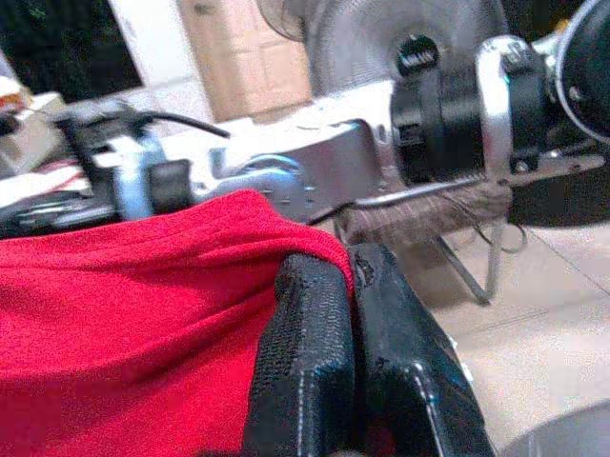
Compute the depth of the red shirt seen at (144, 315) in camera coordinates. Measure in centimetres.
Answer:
11.3 centimetres
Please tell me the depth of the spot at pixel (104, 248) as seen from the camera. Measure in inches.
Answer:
5.0 inches
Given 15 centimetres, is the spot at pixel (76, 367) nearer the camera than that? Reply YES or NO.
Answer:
YES
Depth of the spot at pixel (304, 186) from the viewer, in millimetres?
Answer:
222 millimetres
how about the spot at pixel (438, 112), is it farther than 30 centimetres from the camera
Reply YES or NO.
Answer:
NO
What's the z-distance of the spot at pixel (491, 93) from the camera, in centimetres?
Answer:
18.7 centimetres
